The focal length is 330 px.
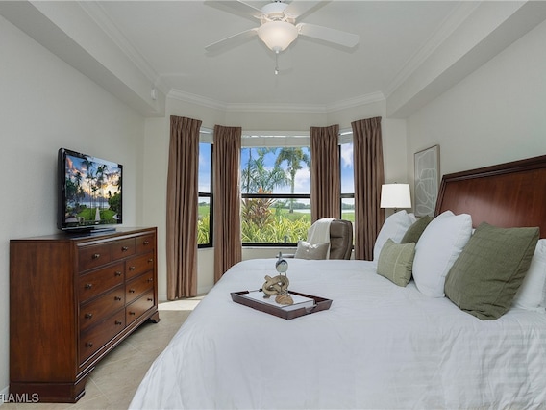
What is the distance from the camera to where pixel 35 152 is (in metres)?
2.38

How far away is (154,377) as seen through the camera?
4.08ft

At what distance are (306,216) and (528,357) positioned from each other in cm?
368

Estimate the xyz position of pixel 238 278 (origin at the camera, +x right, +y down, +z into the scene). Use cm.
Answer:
(-23, 49, 223)

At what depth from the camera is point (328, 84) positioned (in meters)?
4.05

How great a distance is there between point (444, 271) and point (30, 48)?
3.02 metres

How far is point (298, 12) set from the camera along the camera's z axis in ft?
6.71

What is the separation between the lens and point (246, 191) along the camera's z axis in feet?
16.5

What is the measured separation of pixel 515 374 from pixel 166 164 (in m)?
4.01

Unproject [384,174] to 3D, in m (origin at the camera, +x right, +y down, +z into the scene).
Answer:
(1.48, -0.40, 4.36)

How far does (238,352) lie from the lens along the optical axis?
130 centimetres

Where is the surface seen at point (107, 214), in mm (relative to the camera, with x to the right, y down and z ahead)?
(-1487, 82, 3026)

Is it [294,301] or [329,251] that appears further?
[329,251]

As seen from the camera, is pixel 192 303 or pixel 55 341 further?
pixel 192 303

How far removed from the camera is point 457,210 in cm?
275

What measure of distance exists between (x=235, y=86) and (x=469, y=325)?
360 centimetres

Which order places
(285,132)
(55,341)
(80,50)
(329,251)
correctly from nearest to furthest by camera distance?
(55,341)
(80,50)
(329,251)
(285,132)

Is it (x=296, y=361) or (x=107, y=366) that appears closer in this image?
(x=296, y=361)

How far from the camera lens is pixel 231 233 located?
15.3 ft

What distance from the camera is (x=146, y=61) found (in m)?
3.43

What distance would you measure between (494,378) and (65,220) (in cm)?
270

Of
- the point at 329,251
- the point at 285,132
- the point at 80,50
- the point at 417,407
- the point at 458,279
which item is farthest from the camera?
the point at 285,132

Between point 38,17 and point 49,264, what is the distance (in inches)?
59.7
